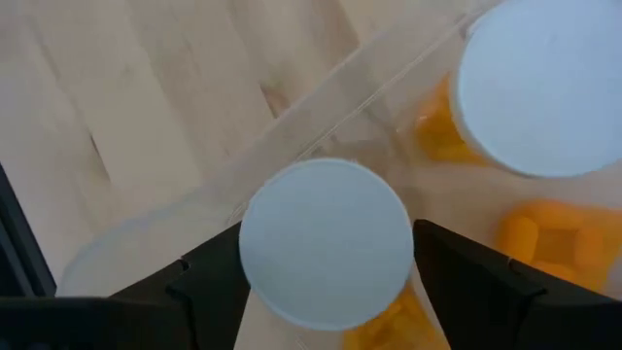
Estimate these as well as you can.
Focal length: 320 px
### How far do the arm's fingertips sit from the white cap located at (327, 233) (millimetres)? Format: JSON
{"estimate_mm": 27}

